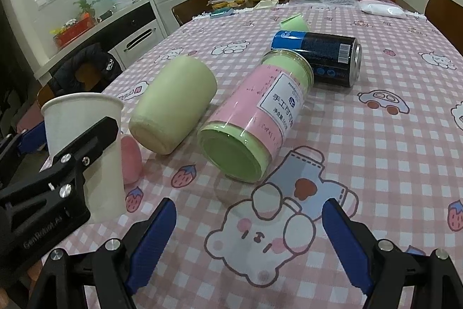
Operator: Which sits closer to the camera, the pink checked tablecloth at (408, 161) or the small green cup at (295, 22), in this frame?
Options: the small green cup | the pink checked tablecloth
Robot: the pink checked tablecloth
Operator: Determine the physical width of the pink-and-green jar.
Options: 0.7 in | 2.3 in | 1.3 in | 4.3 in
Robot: 2.3 in
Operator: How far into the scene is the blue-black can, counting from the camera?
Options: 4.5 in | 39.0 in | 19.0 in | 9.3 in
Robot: 9.3 in
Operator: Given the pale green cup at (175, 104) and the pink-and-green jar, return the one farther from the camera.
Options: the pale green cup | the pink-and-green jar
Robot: the pale green cup
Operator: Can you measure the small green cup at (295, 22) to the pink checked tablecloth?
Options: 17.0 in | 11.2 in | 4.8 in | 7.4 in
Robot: 11.2 in
